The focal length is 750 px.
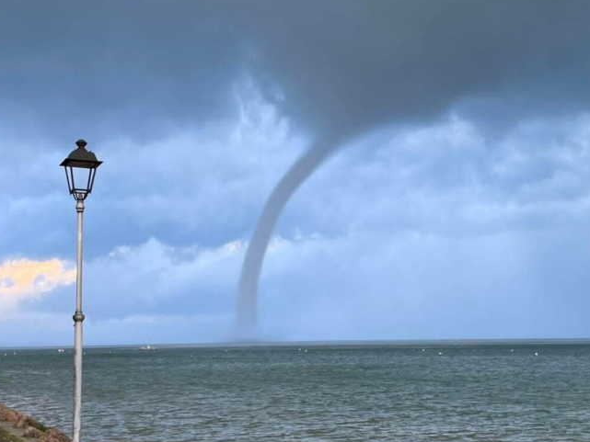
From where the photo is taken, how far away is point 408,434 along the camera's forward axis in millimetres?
32091

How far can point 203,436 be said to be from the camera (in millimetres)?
32822

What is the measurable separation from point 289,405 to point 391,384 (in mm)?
23475

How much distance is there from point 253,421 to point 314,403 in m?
11.1

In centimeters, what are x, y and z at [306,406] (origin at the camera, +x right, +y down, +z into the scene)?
(70, 1160, 4668)

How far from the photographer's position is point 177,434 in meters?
33.5

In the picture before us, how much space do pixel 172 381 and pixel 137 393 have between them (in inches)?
714

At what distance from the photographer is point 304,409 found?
44.8m

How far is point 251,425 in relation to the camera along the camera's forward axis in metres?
36.3

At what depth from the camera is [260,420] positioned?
127ft

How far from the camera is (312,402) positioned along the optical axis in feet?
163

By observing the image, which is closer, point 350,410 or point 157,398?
point 350,410

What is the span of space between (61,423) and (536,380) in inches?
2035

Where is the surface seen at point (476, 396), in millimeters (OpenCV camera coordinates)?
(13107, 12724, 53587)

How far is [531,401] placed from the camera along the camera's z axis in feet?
163

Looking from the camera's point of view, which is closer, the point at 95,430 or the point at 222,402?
the point at 95,430

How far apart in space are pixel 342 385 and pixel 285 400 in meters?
17.7

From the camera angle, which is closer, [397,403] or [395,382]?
[397,403]

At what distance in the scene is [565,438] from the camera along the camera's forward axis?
3033 cm

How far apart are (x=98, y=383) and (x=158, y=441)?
46.7m

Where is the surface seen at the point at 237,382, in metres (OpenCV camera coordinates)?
(-5.86, 16.47, 76.40)

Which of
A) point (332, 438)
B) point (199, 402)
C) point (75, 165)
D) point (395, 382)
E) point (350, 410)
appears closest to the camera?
point (75, 165)

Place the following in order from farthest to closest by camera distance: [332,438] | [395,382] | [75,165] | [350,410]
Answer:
[395,382]
[350,410]
[332,438]
[75,165]
